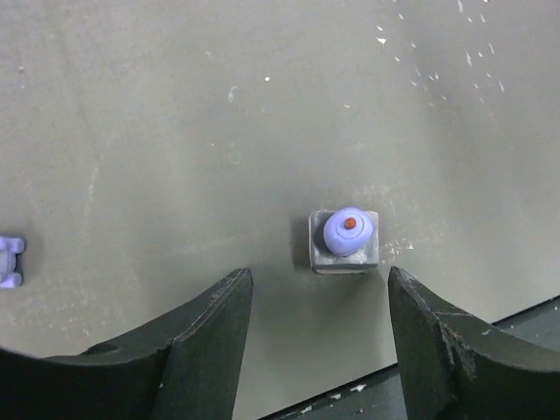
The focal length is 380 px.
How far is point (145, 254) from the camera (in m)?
0.149
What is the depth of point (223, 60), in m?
0.160
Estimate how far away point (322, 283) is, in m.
0.156
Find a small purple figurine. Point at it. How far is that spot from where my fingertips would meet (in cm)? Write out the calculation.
Where the fingertips would meet: pixel (318, 278), depth: about 14.9 cm
Small purple figurine: pixel (10, 247), depth: about 13.7 cm
Forward = object depth - fingertip depth = 13.7 - 14.9 = -1.2 cm
Right of the fingertips: about -11.2 cm
Down from the fingertips: about -1.2 cm
Distance = sqrt(forward^2 + right^2 + down^2) = sqrt((-1.2)^2 + (-11.2)^2 + (-1.2)^2) = 11.3 cm
